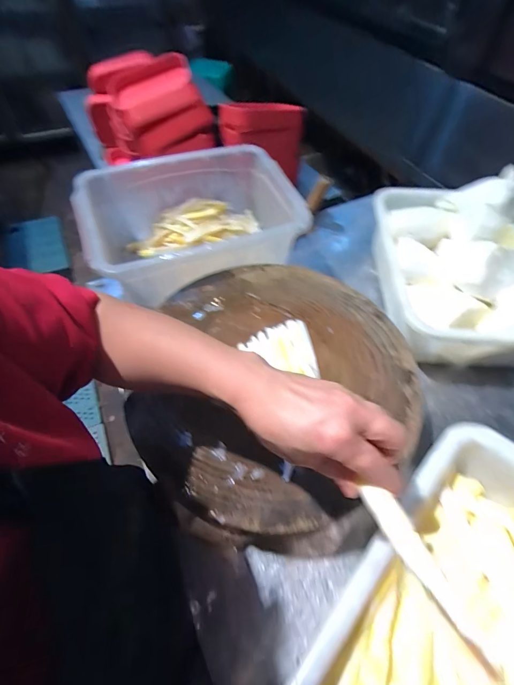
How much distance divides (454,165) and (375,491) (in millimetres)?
1947

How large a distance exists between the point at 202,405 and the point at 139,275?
0.235 meters

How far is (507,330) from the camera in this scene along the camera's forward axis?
1.618ft

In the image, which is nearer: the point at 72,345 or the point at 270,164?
the point at 72,345

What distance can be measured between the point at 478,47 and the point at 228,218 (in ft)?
3.389

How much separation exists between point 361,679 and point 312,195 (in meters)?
0.847

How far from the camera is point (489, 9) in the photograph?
0.948 m

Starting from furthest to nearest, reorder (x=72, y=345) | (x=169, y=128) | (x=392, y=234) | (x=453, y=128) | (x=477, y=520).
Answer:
(x=453, y=128) > (x=169, y=128) > (x=392, y=234) > (x=477, y=520) > (x=72, y=345)

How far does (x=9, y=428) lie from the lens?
189mm

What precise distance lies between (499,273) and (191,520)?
578 millimetres

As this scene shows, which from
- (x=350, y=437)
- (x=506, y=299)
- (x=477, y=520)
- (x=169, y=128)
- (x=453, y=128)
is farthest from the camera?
(x=453, y=128)

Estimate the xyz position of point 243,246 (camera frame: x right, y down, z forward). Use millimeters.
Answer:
(-22, -160, 545)

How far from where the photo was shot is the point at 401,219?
0.613m

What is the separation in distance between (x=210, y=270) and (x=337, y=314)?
0.226 meters

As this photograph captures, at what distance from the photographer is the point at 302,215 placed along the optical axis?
55.8 centimetres

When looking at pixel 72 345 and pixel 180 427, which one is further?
pixel 180 427

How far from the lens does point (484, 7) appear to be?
0.956 m

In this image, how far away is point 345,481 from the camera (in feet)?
0.841

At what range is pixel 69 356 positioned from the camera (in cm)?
27.9

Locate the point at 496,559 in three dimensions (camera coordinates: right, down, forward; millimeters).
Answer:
(252, 228, 344)

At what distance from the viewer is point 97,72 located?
2.814 feet

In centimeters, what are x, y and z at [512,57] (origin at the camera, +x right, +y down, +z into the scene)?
(81.6, -91.2, 104.7)

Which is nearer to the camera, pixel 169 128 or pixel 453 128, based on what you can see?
pixel 169 128
